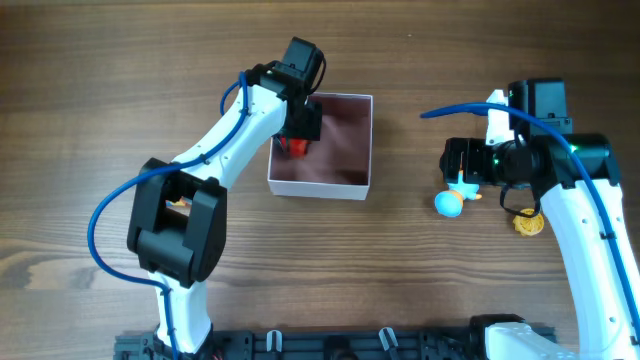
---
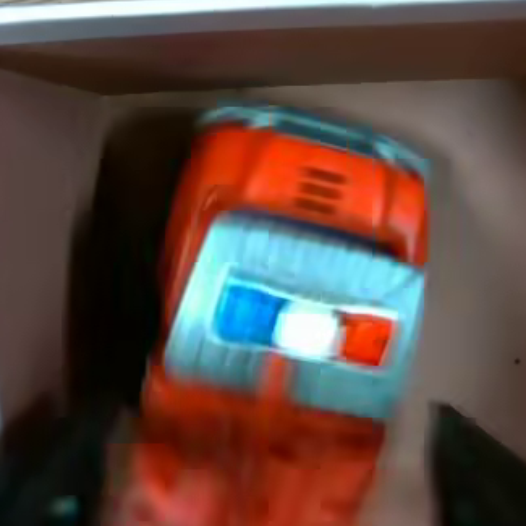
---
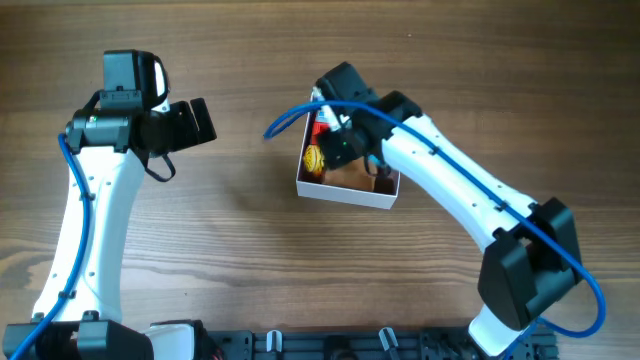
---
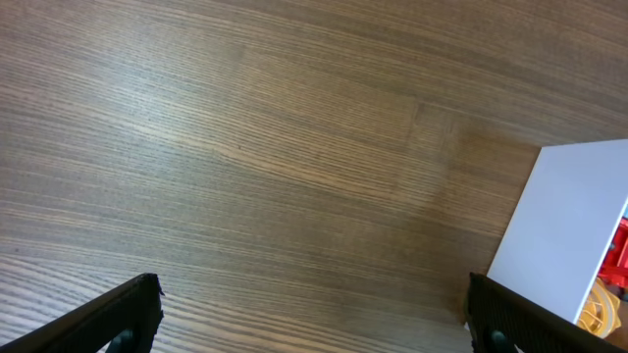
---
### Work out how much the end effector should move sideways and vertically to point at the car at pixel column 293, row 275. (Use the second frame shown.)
Right: 0 centimeters; up: 3 centimeters

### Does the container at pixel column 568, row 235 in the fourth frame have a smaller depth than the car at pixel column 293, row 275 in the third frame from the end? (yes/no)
No

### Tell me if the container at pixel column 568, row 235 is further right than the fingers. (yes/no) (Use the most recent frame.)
Yes

